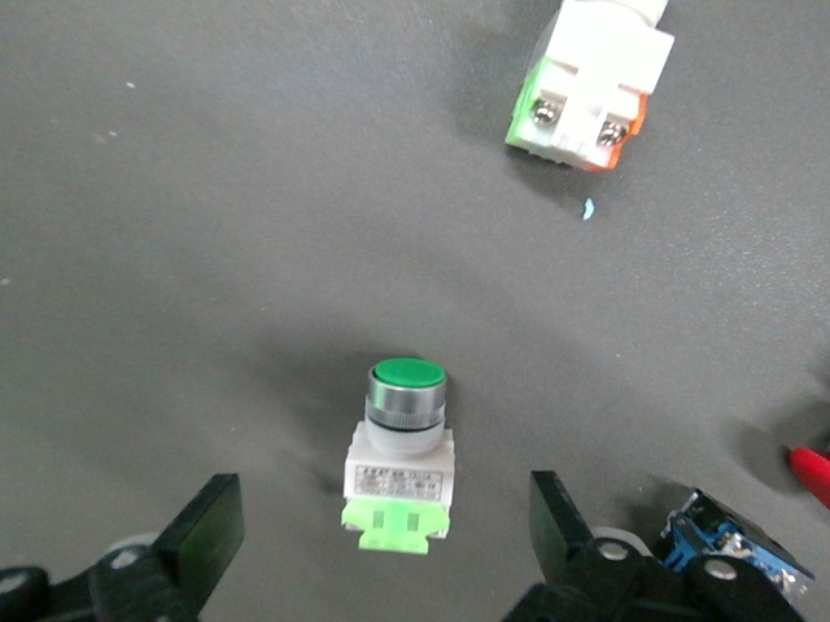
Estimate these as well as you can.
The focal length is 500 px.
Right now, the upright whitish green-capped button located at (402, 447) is 2.0 cm from the gripper tips.
